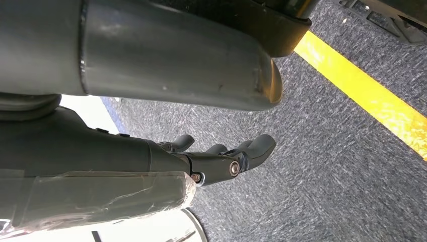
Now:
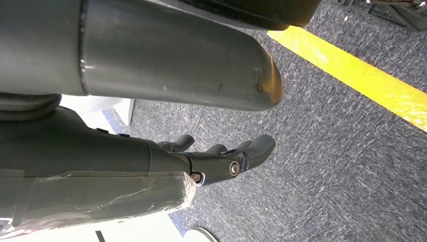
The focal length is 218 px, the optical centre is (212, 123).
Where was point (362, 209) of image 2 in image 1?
[334, 204]
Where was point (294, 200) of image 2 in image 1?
[274, 190]
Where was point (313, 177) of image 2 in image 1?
[294, 170]
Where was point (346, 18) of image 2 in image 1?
[344, 20]
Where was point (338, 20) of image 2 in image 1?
[336, 22]
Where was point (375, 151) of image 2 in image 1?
[354, 152]
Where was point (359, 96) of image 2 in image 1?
[347, 98]
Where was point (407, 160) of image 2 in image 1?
[380, 163]
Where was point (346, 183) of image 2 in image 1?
[323, 179]
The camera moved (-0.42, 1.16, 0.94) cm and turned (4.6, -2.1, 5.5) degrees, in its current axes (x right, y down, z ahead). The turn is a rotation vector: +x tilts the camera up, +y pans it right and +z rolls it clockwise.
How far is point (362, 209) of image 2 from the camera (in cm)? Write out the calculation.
Match in image 1: (334, 204)
Lens distortion: small
Corrected for the turn = (334, 204) rotated by (-4.6, 2.1, -5.5) degrees = (357, 213)
Shift in x = 357 - 362 = -5 px, too small to triangulate
Estimated depth ≈ 45.5 cm
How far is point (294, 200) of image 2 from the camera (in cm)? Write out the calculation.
Match in image 1: (274, 190)
Lens distortion: small
Corrected for the turn = (274, 190) rotated by (-4.6, 2.1, -5.5) degrees = (292, 204)
Shift in y = 204 - 200 = 4 px, too small to triangulate
Estimated depth ≈ 55.0 cm
